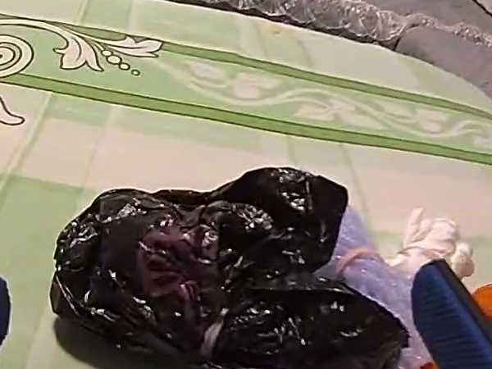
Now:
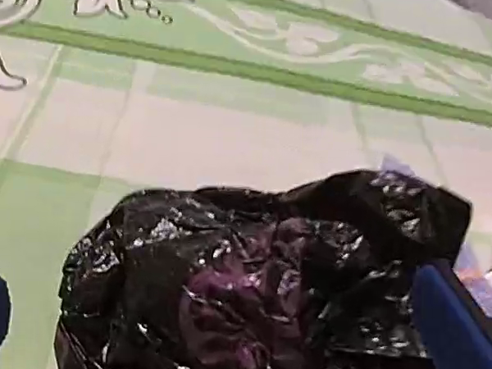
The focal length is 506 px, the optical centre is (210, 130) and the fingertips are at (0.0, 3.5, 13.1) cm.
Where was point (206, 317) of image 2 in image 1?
[154, 261]
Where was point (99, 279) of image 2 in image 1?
[83, 245]
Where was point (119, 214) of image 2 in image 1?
[96, 204]
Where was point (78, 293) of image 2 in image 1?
[68, 255]
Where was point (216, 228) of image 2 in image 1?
[162, 208]
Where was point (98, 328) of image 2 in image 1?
[82, 280]
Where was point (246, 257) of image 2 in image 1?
[182, 224]
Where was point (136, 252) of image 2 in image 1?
[108, 224]
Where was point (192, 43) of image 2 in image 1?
[155, 90]
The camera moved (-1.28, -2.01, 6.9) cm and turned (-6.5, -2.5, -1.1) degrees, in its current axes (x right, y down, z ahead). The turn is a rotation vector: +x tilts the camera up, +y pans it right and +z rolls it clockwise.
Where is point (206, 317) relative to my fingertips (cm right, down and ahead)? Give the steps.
In image 1: (154, 261)
Lens distortion: small
With the camera's turn undone = (154, 261) rotated by (6.5, 2.5, 1.1) degrees = (175, 200)
Parallax in y = 200 − 317 = -117 px
Pixels from centre = 200 − 130 = 70 px
Depth = (focal length × move down − pixels from centre × move ahead) / parallax = (506 × (-2.01) − 70 × 6.9) / (-117) = (-1017.06 − 483) / (-117) = -1500.06 / (-117) = 12.8 cm
Right of the camera ≈ -0.1 cm
Down from the camera ≈ 5.0 cm
Offset = (right, down, depth) − fingertips = (-0.1, 5.0, 12.8) − (0.0, 3.5, 13.1) = (-0.1, 1.5, -0.3) cm
Between the fingers? maybe
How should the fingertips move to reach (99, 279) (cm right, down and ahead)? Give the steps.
In image 1: (83, 245)
Lens distortion: small
With the camera's turn undone = (83, 245) rotated by (6.5, 2.5, 1.1) degrees = (107, 183)
Parallax in y = 183 − 279 = -96 px
Pixels from centre = 183 − 130 = 53 px
Depth = (focal length × move down − pixels from centre × move ahead) / parallax = (506 × (-2.01) − 53 × 6.9) / (-96) = (-1017.06 − 365.7) / (-96) = -1382.76 / (-96) = 14.4 cm
Right of the camera ≈ -3.4 cm
Down from the camera ≈ 4.5 cm
Offset = (right, down, depth) − fingertips = (-3.4, 4.5, 14.4) − (0.0, 3.5, 13.1) = (-3.4, 1.0, 1.3) cm
Between the fingers? maybe
